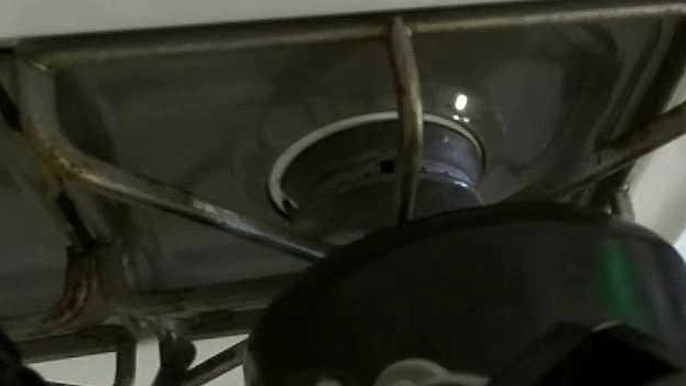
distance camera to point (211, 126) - 0.281 metres
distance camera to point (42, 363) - 0.408 metres
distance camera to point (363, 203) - 0.308 metres
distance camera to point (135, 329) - 0.390 metres
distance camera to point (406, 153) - 0.247 metres
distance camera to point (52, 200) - 0.295 metres
